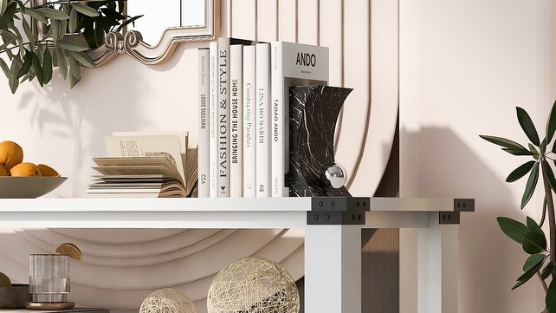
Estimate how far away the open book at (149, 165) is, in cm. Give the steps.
Opposite edges: (92, 165), (197, 165)
Actual size ~ 21.0 cm
Size in the image = 197 - 92 = 105 px
Focal length ~ 2240 px
Depth = focal length * actual size / size in the image = 2240 * 21.0 / 105 = 448.0 cm
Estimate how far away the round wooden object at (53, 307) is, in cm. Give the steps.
Opposite edges: (26, 306), (74, 306)
Actual size ~ 10.1 cm
Size in the image = 74 - 26 = 48 px
Depth = focal length * actual size / size in the image = 2240 * 10.1 / 48 = 471.3 cm
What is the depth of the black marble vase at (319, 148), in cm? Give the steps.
Opposite edges: (319, 85), (317, 197)
Actual size ~ 20.1 cm
Size in the image = sqrt((319 - 317)**2 + (197 - 85)**2) = 112 px
Depth = focal length * actual size / size in the image = 2240 * 20.1 / 112 = 402.0 cm
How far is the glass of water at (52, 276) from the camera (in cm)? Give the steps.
Opposite edges: (52, 253), (52, 305)
Actual size ~ 10.9 cm
Size in the image = 305 - 253 = 52 px
Depth = focal length * actual size / size in the image = 2240 * 10.9 / 52 = 469.5 cm
